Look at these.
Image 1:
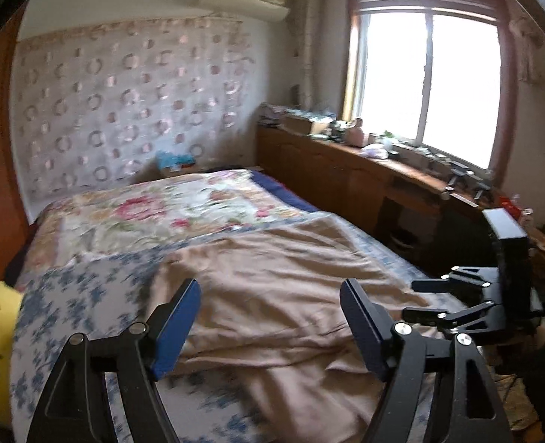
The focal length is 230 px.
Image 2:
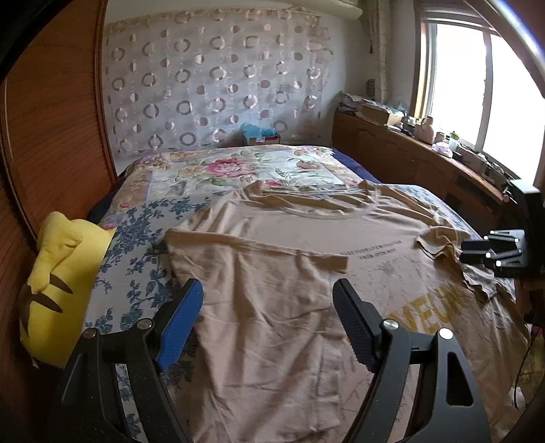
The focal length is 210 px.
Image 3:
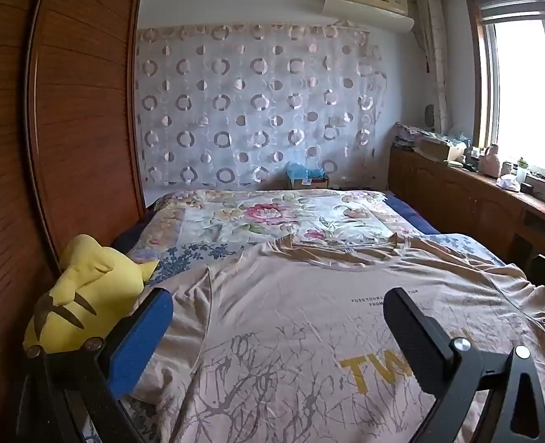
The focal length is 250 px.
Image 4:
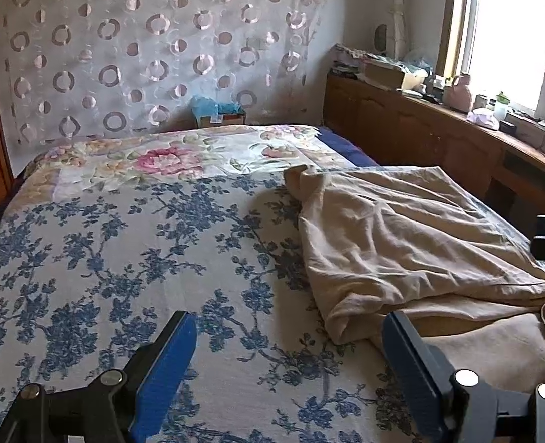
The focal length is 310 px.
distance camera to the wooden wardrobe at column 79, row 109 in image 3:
61 centimeters
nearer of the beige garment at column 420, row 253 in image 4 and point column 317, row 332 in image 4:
point column 317, row 332 in image 4
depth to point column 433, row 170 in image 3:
160 centimeters
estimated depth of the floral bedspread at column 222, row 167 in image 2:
107 centimeters
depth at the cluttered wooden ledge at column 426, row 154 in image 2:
110 centimeters
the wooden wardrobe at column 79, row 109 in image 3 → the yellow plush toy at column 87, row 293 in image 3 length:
63 centimeters
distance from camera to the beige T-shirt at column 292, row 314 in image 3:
29 centimeters
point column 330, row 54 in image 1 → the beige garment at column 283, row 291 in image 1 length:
221 centimeters
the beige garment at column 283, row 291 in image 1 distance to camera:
31 centimeters
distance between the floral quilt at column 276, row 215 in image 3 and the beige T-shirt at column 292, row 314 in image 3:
94 centimeters
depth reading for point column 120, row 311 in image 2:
15 centimeters
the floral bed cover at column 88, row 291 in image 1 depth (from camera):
25 centimeters
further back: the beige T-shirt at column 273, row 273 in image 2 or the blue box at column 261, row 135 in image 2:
the blue box
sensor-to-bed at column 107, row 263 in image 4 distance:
24 centimeters
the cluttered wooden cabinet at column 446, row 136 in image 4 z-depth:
136 centimeters
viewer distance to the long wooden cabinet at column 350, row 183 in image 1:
153 centimeters
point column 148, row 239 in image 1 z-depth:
79 centimeters
